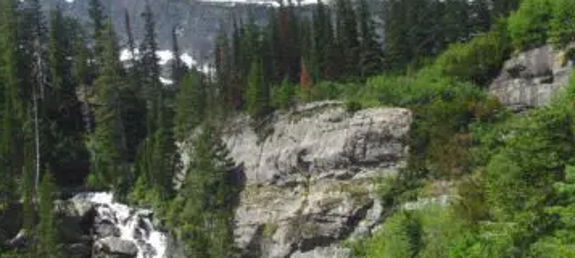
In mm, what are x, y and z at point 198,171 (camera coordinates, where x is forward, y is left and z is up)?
(55853, 6590, -3175)

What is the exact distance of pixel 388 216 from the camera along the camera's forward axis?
4593 centimetres

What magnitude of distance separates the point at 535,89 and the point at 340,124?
13.2 metres

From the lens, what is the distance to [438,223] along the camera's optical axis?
38935mm

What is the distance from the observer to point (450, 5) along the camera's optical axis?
7366cm

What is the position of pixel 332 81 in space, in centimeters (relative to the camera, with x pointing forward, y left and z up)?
(6516, -387, 408)

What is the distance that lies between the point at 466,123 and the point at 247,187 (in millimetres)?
17038

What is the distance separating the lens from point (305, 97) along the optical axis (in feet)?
190

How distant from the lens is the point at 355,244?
150ft

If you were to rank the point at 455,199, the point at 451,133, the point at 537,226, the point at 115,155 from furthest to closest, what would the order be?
1. the point at 115,155
2. the point at 451,133
3. the point at 455,199
4. the point at 537,226

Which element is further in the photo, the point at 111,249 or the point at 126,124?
the point at 126,124

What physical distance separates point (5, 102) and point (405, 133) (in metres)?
37.7

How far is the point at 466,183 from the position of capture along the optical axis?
125 feet

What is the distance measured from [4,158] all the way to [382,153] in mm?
30691

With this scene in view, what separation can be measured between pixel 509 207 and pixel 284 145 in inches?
1140

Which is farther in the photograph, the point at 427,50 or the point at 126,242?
the point at 427,50

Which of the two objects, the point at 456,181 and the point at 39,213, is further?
the point at 39,213

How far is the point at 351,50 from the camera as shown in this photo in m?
69.7

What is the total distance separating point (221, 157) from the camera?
5669 centimetres

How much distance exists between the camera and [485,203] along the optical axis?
34.1m

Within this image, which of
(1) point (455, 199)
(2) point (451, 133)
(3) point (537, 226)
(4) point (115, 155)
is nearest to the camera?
(3) point (537, 226)

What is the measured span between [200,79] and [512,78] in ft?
104

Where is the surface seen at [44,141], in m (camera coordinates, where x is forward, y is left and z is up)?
(67.29, 21.84, -1.09)
